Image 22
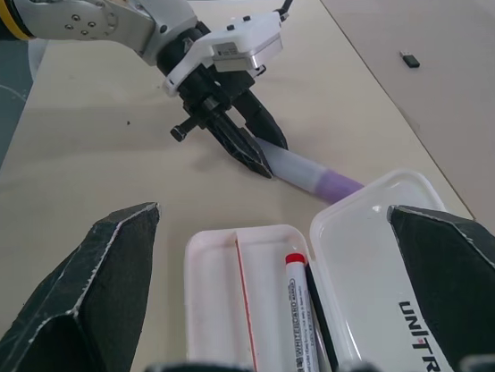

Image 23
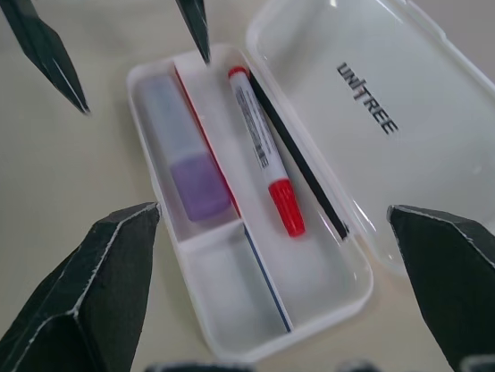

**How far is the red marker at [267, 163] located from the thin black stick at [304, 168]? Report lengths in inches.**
~0.9 in

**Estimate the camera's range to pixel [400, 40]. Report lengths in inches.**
~7.4 in

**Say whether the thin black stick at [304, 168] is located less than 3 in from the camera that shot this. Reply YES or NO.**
NO

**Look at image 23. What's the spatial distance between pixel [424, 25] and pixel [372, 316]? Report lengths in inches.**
~5.9 in

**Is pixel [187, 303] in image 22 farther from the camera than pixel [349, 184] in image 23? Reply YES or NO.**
YES

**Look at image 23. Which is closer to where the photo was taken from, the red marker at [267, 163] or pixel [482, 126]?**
Pixel [482, 126]

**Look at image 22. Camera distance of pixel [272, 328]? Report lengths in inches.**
~9.0 in

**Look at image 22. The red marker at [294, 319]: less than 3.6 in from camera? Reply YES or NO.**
NO

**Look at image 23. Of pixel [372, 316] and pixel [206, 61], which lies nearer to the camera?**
Pixel [372, 316]

